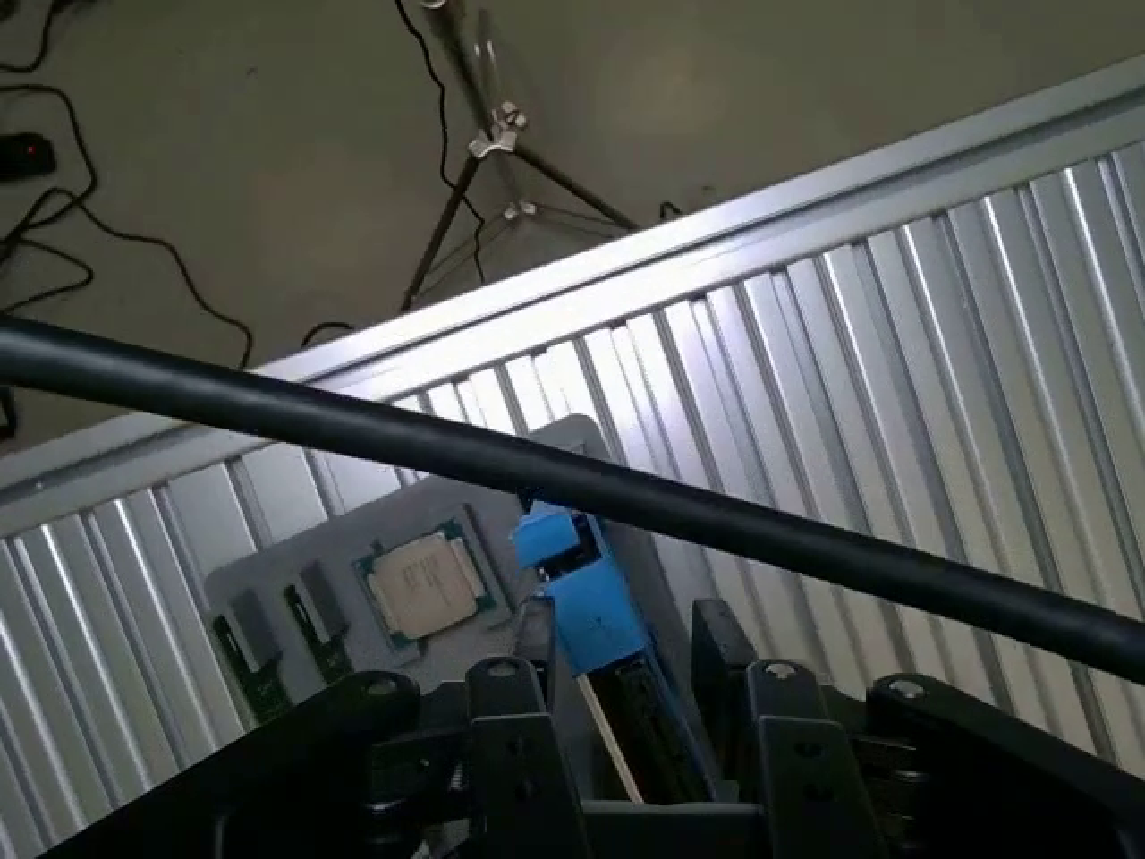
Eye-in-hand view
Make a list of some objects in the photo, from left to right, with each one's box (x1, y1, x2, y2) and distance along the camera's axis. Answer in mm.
gray foam tray: [204, 415, 689, 791]; 333 mm
computer processor chip: [367, 532, 485, 641]; 323 mm
black tripod stand: [401, 0, 639, 311]; 782 mm
blue and black device: [513, 501, 714, 804]; 181 mm

